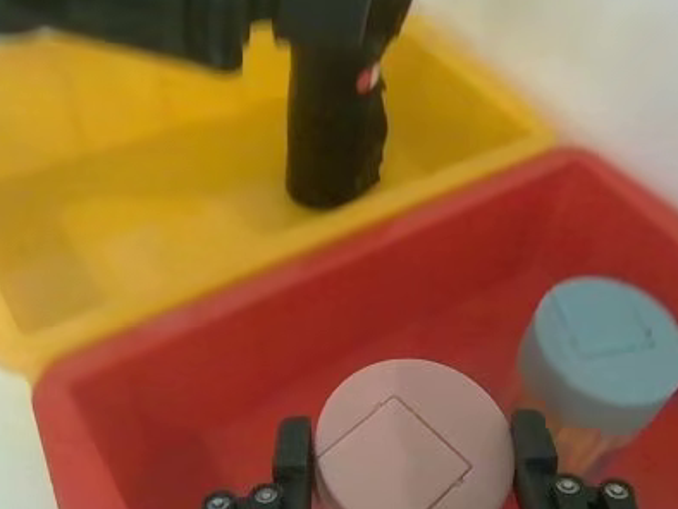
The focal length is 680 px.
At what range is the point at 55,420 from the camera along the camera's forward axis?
19.3 cm

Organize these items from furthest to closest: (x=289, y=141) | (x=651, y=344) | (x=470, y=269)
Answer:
1. (x=289, y=141)
2. (x=470, y=269)
3. (x=651, y=344)

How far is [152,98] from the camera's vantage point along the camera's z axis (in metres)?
0.370

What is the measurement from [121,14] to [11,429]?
19.7 cm

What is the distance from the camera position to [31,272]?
0.315 metres

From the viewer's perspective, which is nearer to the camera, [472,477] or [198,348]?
[472,477]

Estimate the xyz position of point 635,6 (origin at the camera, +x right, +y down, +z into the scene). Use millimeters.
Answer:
(121, -101, 273)

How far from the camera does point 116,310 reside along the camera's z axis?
0.219 metres

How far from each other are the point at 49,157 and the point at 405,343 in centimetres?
20.7

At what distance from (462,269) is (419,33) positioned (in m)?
0.134

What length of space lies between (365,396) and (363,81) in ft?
0.552

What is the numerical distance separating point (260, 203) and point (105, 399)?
161 millimetres

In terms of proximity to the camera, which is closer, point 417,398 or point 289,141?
point 417,398

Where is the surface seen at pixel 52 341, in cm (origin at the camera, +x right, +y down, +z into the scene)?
(-8.7, 2.7, 21.0)

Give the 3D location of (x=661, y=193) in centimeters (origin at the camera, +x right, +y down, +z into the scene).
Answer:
(14.2, -2.7, 29.2)

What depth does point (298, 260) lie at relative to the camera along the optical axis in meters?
0.240

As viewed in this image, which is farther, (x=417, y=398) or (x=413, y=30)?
(x=413, y=30)

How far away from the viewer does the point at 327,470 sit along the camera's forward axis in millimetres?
169

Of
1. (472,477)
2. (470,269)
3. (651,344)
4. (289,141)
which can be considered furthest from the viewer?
(289,141)

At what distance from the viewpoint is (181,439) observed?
25.3cm

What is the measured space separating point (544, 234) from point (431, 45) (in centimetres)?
11.2

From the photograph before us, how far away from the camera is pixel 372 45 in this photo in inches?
11.25

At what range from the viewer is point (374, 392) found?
181 millimetres
